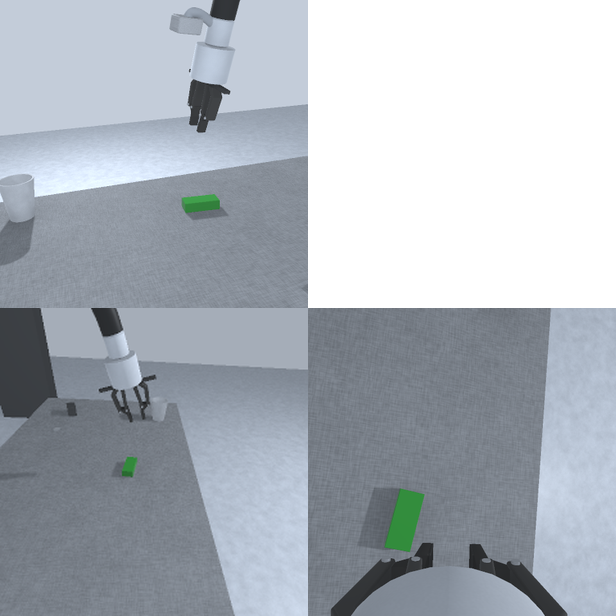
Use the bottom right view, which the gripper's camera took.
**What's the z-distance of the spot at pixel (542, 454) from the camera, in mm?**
Close to 1172 mm.

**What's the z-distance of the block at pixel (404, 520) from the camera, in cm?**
I'd say 28.6 cm.

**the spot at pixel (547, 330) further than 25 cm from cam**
yes

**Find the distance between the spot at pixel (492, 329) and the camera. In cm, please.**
36.6 cm.

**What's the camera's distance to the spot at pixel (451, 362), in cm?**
It's about 34.2 cm away.

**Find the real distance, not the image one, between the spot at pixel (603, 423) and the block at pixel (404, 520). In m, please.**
approx 1.308 m

